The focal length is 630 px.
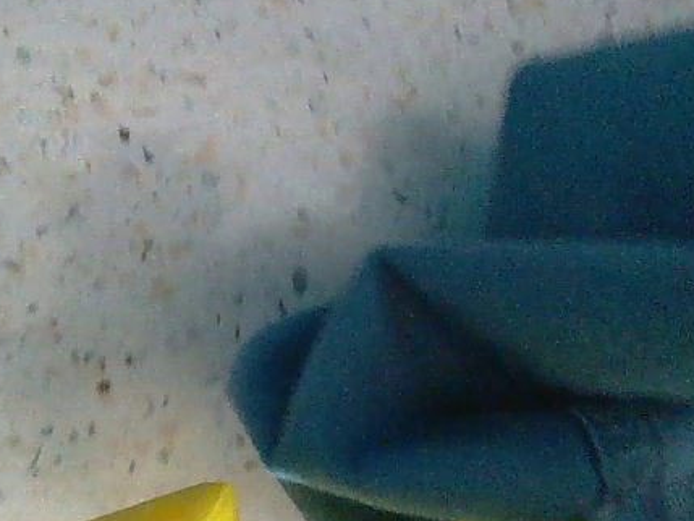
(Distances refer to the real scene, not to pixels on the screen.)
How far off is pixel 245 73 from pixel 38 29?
1.38 inches

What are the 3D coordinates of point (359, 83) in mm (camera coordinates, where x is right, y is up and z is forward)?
(2, 34, 124)

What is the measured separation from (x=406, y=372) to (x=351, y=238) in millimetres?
51

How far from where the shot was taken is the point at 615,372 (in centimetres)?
6.7

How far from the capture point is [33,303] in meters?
0.108

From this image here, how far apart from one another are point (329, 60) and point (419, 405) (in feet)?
0.234

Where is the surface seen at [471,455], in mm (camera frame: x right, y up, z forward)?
(15, -23, 73)

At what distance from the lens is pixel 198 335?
118mm

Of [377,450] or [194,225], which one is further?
[194,225]

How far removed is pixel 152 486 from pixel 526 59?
11.4 cm

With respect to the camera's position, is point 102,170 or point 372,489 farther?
point 102,170

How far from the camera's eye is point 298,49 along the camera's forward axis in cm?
11.9

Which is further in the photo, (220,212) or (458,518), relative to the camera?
(220,212)

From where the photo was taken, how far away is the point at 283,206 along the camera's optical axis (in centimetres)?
12.1

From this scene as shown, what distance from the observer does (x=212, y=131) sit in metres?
0.116

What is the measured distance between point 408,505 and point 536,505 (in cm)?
1.5

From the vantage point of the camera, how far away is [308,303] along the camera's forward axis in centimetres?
12.4

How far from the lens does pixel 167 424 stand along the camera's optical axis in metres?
0.117

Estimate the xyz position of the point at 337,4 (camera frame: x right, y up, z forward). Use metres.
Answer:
(-0.002, 0.048, 0.121)

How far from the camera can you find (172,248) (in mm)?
115
